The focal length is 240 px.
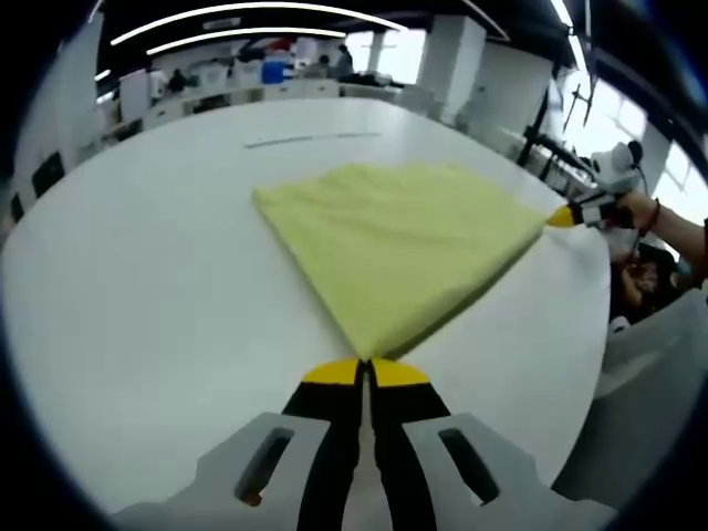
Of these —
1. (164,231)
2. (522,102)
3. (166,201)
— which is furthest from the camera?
(522,102)

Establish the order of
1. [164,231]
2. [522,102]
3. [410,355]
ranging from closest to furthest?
[410,355]
[164,231]
[522,102]

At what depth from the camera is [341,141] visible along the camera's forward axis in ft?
1.313

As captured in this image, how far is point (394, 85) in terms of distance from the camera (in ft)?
10.827

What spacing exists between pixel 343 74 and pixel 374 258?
500.9 cm

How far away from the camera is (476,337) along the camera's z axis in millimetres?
149

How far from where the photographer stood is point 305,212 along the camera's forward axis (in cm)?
21.1

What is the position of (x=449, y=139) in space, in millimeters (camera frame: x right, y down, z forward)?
(247, -343, 580)

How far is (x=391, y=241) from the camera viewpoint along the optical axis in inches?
7.76

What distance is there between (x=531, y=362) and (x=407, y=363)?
10.6cm

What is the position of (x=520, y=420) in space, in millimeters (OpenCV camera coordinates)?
(105, 108, 102)

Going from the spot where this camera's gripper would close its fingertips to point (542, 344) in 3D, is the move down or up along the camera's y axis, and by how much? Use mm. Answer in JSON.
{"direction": "down", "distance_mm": 22}

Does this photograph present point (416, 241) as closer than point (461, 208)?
Yes

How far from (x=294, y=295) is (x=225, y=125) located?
56.1 centimetres

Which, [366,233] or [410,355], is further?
[366,233]

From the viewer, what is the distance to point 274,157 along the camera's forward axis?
0.313 m

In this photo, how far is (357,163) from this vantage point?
32.5 cm

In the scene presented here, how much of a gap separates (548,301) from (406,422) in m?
0.215

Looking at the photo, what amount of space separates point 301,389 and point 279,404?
39 mm

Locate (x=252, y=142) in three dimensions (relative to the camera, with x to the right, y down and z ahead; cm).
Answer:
(-20.0, -21.3, 35.4)

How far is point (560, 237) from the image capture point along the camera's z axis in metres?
0.296

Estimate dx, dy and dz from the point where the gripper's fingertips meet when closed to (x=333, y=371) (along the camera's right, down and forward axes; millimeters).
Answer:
(-11, 0, -28)

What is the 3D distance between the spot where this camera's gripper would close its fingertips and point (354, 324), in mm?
17

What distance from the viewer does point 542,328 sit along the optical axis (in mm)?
160

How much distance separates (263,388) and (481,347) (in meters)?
0.143

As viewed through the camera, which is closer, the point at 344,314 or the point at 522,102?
the point at 344,314

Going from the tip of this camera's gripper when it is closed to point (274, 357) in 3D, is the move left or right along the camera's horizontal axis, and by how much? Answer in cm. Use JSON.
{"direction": "left", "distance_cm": 4.8}
